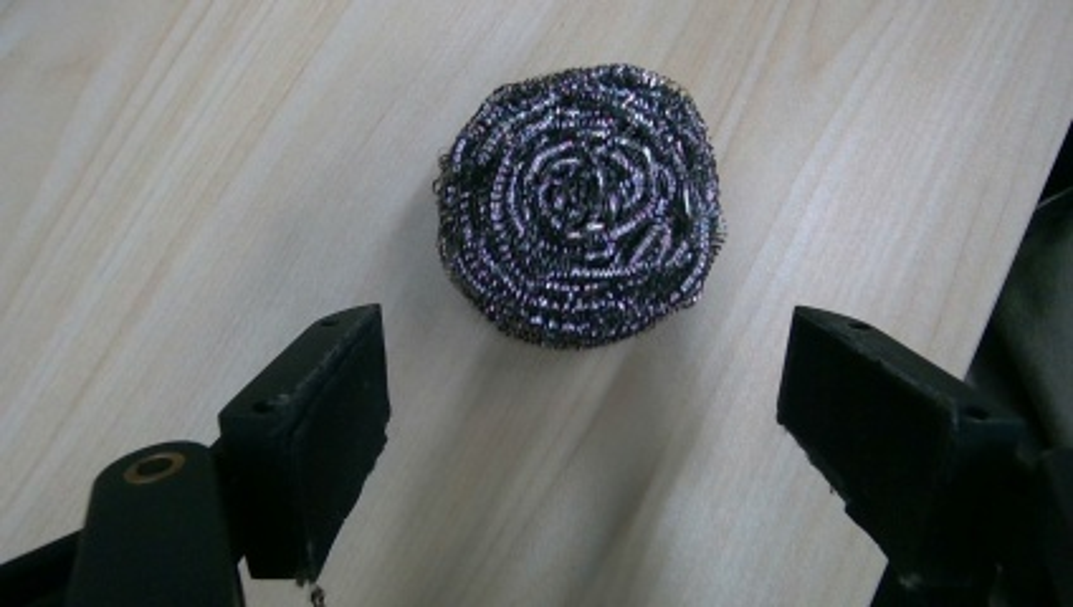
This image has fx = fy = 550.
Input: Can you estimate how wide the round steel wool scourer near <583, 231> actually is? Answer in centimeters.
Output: Best guess: 5.3 centimeters.
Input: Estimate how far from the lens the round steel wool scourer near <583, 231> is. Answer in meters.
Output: 0.098 meters.
